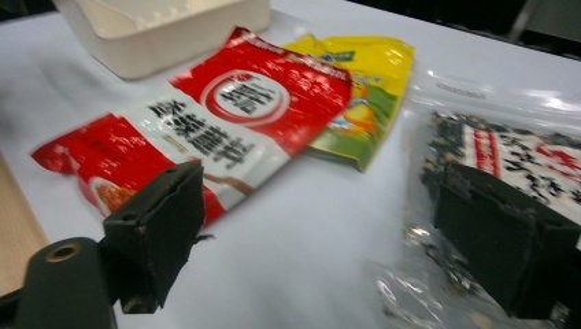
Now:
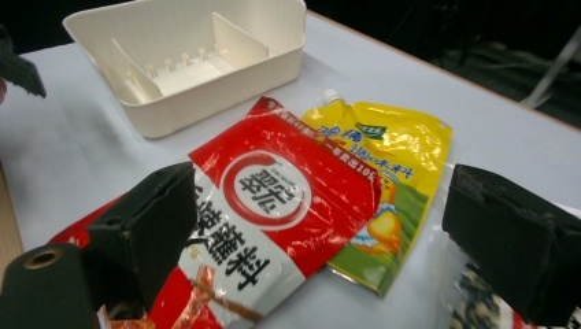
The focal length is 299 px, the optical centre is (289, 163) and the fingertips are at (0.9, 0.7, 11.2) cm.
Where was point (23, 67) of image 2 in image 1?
out of view
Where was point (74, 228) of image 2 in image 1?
[61, 139]
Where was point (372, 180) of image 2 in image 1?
[345, 79]
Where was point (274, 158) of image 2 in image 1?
[251, 74]
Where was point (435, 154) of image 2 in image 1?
[400, 65]
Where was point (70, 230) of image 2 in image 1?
[57, 141]
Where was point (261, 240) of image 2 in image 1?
[245, 133]
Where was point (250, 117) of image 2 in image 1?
[224, 46]
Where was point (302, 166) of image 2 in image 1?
[277, 77]
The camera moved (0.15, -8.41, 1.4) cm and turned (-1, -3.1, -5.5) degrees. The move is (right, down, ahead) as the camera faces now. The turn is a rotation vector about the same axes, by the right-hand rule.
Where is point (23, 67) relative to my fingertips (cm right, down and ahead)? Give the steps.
Same point in image 1: out of view, so can't triangulate
Estimated depth ~ 21.4 cm
Right of the camera ~ -19.2 cm
Down from the camera ~ -7.0 cm
Offset = (right, down, depth) - fingertips = (-19.2, -7.0, 21.4) - (0.9, 0.7, 11.2) = (-20.1, -7.7, 10.2) cm
Between the fingers? no
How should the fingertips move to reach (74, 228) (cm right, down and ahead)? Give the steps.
Same point in image 1: (61, 139)
Lens distortion: small
With the camera's turn undone = (61, 139) rotated by (1, 3.1, 5.5) degrees = (89, 115)
Shift in y = 115 - 228 = -113 px
Pixels from centre = 115 - 163 = -48 px
Depth = (focal length * move down - pixels from centre * move ahead) / shift = (299 * (-8.41) - (-48) * 1.4) / (-113) = (-2514.59 - (-67.2)) / (-113) = -2447.39 / (-113) = 21.7 cm
Right of the camera ~ -15.8 cm
Down from the camera ~ 4.7 cm
Offset = (right, down, depth) - fingertips = (-15.8, 4.7, 21.7) - (0.9, 0.7, 11.2) = (-16.7, 4.0, 10.5) cm
Between the fingers? no
